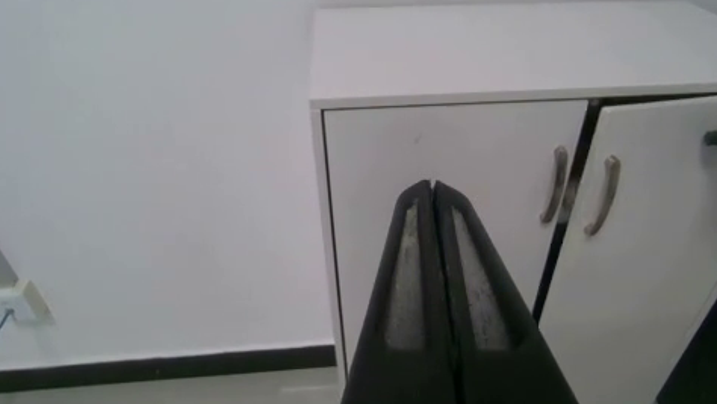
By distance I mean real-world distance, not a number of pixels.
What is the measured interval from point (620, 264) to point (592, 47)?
0.856 ft

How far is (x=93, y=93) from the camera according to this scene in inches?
28.81

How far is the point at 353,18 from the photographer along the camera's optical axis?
622 millimetres

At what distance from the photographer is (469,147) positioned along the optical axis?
47.2 cm

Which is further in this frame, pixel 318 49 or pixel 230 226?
pixel 230 226

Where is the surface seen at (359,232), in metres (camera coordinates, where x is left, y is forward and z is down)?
(-0.002, 0.521, 0.032)

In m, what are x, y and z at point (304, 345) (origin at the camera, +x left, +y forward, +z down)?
(0.115, 1.090, 0.314)

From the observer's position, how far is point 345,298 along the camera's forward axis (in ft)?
1.90

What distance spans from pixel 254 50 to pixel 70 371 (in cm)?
82.7

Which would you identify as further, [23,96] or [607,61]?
[23,96]

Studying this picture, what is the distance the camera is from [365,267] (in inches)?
21.68

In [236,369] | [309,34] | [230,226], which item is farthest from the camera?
[236,369]

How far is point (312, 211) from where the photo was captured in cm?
87.1

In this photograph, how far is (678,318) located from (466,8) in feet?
1.70

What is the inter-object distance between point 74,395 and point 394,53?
104.8 cm

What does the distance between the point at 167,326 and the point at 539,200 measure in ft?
2.66

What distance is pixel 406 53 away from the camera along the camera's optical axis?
51.1cm

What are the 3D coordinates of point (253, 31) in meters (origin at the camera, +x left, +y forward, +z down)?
(0.140, 0.691, -0.229)

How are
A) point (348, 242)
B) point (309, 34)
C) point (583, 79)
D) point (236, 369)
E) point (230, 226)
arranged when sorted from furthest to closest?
point (236, 369)
point (230, 226)
point (309, 34)
point (348, 242)
point (583, 79)

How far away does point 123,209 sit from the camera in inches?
33.56

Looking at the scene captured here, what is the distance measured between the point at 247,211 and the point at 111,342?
0.46m

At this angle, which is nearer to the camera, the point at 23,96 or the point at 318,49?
the point at 318,49

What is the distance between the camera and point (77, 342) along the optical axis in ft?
3.44
